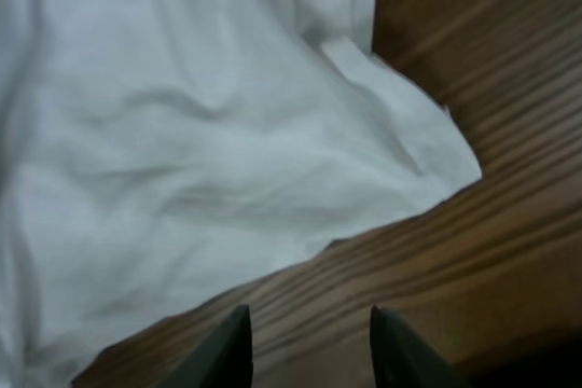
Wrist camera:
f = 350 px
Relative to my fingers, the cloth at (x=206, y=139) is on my left.
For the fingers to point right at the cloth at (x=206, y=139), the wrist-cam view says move up.
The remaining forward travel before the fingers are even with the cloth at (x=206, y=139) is 0.119 metres.
